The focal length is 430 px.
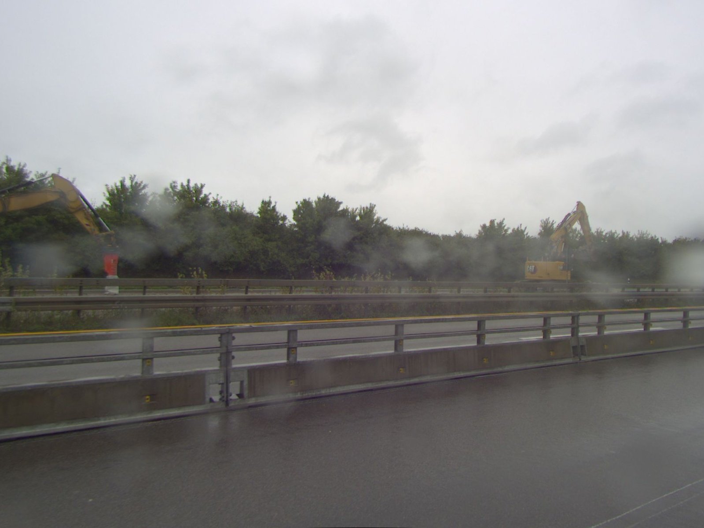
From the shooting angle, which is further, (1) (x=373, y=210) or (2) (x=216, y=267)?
(1) (x=373, y=210)

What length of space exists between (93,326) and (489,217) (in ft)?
161

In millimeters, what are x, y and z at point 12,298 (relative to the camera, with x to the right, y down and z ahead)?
(-7407, 716, 9659)

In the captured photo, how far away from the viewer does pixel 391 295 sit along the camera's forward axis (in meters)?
14.5

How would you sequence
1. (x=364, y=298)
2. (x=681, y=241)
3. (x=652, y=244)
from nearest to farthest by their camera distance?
(x=364, y=298) → (x=652, y=244) → (x=681, y=241)

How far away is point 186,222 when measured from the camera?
34550mm

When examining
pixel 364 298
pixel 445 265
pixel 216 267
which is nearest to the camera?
pixel 364 298

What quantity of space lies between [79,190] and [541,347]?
78.1 ft

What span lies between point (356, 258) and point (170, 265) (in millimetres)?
16282

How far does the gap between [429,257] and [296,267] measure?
14613 mm

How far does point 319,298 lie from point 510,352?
24.3 feet

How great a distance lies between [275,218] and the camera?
38.4 meters

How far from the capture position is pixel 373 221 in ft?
144

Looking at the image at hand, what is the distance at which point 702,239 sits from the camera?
246 feet

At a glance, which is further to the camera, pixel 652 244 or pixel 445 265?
pixel 652 244

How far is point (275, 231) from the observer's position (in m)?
38.7

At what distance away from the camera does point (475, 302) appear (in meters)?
16.7

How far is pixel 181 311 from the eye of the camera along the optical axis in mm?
11483

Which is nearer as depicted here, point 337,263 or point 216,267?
point 216,267

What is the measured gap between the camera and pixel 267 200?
128 feet

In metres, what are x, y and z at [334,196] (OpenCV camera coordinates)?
(-1.70, -6.29, 42.17)

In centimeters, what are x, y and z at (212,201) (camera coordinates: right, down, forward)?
(-1192, -516, 3735)

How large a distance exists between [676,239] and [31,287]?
293ft
